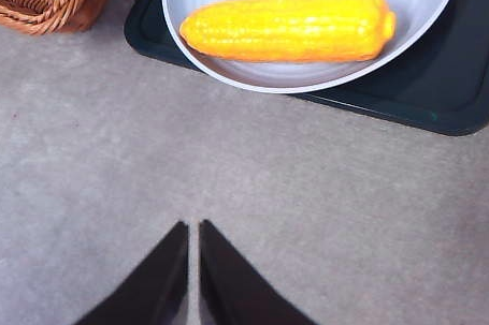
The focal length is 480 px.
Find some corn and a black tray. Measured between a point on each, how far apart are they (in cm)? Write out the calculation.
Corn: pixel (341, 24), depth ≈ 28.3 cm
Black tray: pixel (446, 87), depth ≈ 29.3 cm
Gap across the image ≈ 7.6 cm
Depth gap = 29.3 − 28.3 = 1.0 cm
Distance = √(gap across the image² + depth gap²) = √(7.6² + 1.0²) = 7.7 cm
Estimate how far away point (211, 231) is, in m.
0.113
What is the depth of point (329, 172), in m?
0.302
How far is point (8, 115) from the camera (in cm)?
41.5
